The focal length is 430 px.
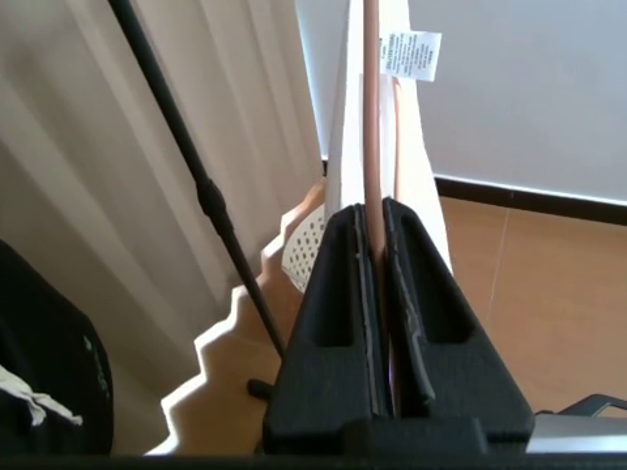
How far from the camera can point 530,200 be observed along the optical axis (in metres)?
1.394

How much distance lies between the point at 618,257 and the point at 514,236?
12.51 inches

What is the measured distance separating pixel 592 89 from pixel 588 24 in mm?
177

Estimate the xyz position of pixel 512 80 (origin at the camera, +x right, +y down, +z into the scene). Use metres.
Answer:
(0.555, -0.432, 1.134)

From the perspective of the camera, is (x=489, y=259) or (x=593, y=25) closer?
(x=593, y=25)

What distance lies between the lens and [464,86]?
3.950 ft

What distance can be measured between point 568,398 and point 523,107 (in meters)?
0.810

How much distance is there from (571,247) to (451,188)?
0.443 metres

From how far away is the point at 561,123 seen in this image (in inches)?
45.93

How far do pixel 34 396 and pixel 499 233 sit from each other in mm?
1375

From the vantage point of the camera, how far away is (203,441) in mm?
1148

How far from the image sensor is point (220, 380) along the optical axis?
1.265m

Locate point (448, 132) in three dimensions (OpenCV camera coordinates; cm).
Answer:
(43.6, -33.2, 132.9)

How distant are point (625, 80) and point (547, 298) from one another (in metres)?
0.635

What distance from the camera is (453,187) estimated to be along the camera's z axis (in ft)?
4.909

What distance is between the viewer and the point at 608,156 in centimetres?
118.0

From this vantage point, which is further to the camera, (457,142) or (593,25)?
(457,142)

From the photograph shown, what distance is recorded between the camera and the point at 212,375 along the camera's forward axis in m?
1.280

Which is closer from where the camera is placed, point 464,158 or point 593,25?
point 593,25

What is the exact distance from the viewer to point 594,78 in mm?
1046

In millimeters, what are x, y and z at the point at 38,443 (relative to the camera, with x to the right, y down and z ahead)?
(-260, 198, 414)
